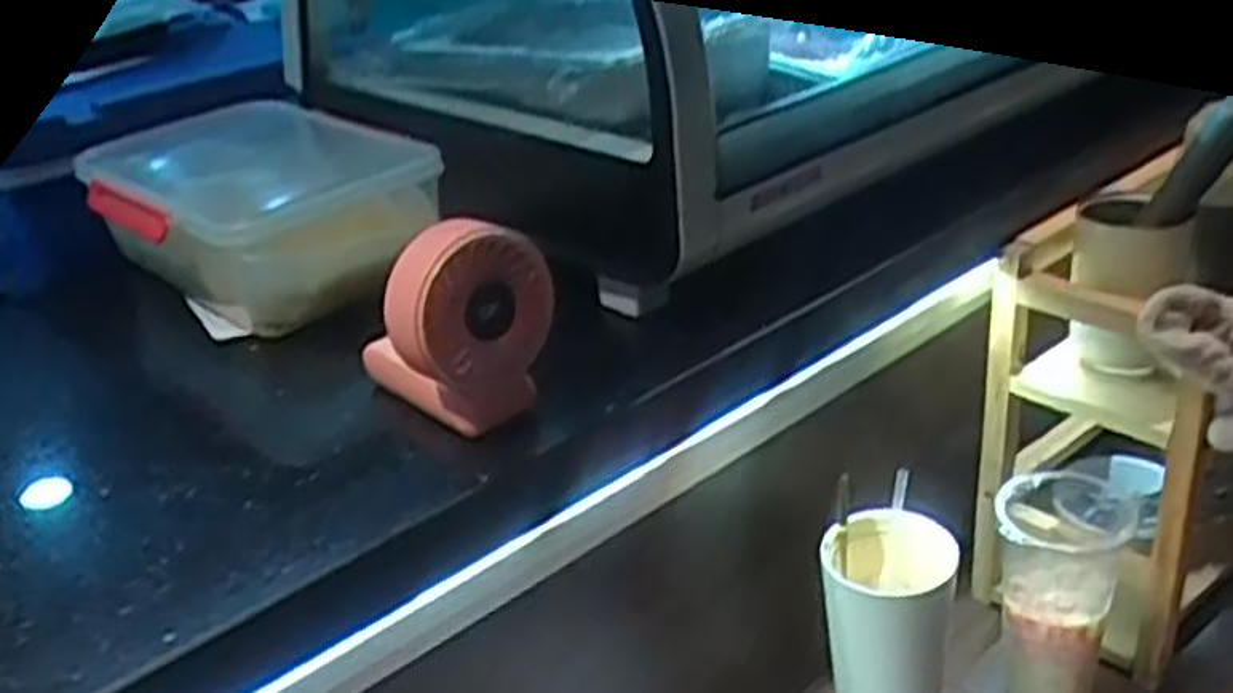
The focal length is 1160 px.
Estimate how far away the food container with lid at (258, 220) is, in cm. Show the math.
Endpoints: (121, 253), (442, 158)
True size ≈ 22.8 cm
Size in pixels = sqrt((442 - 121)^2 + (253 - 158)^2) = 335 px
Distance from the camera = focal length * true size / size in pixels = 1160 * 22.8 / 335 = 78.9 cm
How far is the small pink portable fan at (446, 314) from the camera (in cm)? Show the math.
Endpoints: (507, 228), (441, 423)
True size ≈ 10.7 cm
Size in pixels = sqrt((507 - 441)^2 + (423 - 228)^2) = 206 px
Distance from the camera = focal length * true size / size in pixels = 1160 * 10.7 / 206 = 60.3 cm
